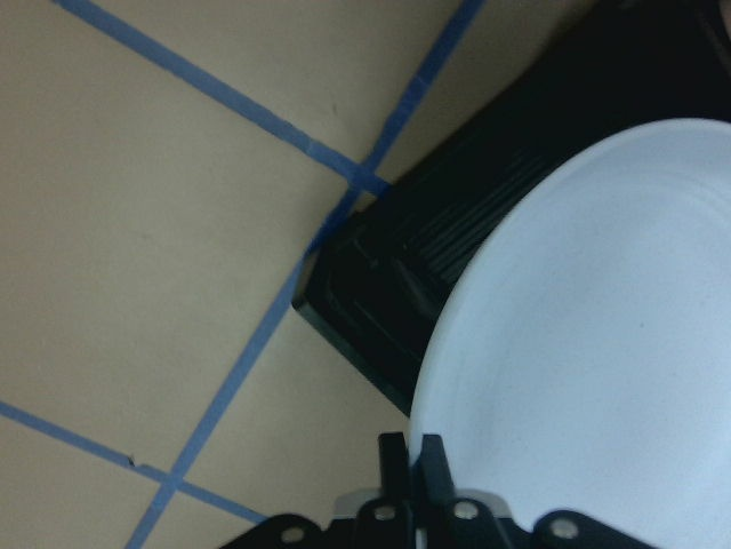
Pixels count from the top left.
### When you look at this photo, can you tell me which of the two, the surface at <559, 461> or the surface at <53, 268>, is positioned farther away from the camera that took it?
The surface at <53, 268>, by depth.

### When you look at this photo, can you tell me which of the two, the surface at <501, 373> or the surface at <548, 56>, is positioned farther away from the camera that took it?
The surface at <548, 56>, by depth.

### When you look at this photo, can you tell me which of the two, the surface at <649, 320> or the surface at <339, 36>, is positioned farther away from the camera that took it?
The surface at <339, 36>, by depth.

### Say the depth of the surface at <689, 328>.
That's 20.7 cm.

